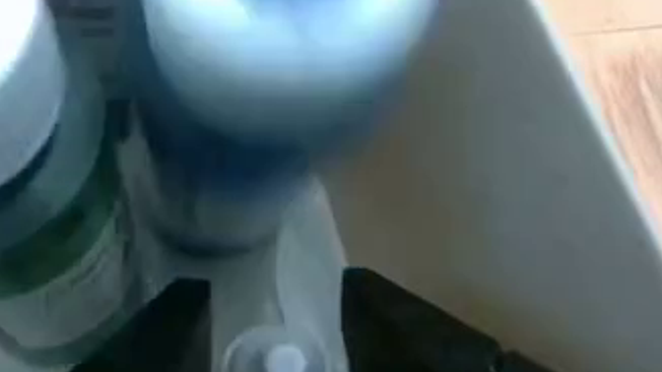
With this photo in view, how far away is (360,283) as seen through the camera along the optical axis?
0.098m

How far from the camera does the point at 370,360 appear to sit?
3.55 inches

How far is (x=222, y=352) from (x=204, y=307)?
0.175 ft

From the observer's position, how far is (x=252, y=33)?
0.060 m

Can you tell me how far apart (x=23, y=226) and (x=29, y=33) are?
0.94 inches

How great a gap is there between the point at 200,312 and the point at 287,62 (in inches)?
1.56

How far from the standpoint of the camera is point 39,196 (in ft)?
0.210

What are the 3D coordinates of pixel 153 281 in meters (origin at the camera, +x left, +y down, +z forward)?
(0.039, 0.021, 0.139)

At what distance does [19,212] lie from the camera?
0.206 ft

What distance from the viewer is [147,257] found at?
140mm

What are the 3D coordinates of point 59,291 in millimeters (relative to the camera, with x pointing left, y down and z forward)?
(36, 14, 84)

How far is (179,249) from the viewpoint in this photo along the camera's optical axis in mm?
140

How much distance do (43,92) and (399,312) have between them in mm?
52

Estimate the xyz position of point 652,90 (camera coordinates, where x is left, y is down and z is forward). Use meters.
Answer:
(-0.085, -0.026, 0.193)

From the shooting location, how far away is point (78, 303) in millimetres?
93

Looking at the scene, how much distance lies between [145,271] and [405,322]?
0.072m

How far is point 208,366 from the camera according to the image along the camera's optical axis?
3.55 inches
